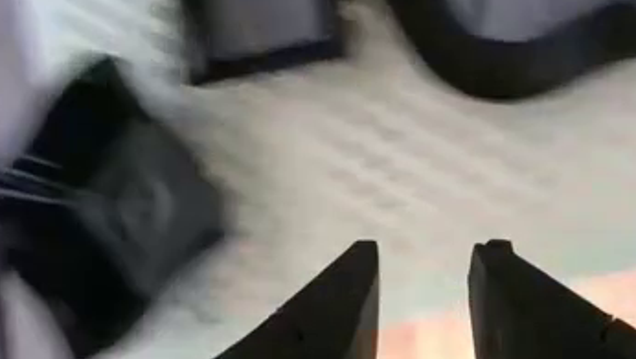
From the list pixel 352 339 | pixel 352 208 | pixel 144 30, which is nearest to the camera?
pixel 352 339

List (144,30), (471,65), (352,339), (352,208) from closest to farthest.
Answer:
(352,339) → (471,65) → (352,208) → (144,30)

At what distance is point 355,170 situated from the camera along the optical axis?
0.228 metres

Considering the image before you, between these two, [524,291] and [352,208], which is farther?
[352,208]

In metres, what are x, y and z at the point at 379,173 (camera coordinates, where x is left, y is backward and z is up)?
(-0.024, -0.224, 0.002)

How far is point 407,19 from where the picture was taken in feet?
0.630

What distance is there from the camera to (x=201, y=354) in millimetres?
260

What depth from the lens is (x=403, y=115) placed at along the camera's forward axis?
8.66 inches

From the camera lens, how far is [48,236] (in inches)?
9.56

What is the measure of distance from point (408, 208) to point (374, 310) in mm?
134

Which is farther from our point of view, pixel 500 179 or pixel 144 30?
pixel 144 30

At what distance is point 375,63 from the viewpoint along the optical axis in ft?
0.735

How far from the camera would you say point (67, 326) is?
242mm

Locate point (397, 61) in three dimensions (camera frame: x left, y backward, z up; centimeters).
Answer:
(-3.0, -22.1, 4.4)

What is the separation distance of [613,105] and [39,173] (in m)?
0.215

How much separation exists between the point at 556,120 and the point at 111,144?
16.6 cm

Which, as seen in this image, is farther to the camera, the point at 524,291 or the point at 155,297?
the point at 155,297

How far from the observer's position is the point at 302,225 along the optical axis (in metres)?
0.238

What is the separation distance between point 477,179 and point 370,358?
0.132 meters

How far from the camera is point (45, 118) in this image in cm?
24.0

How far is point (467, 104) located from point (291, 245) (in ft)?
0.291

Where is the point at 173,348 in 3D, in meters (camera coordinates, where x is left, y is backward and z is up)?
(0.062, -0.265, -0.073)

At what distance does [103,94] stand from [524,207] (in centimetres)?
16.3
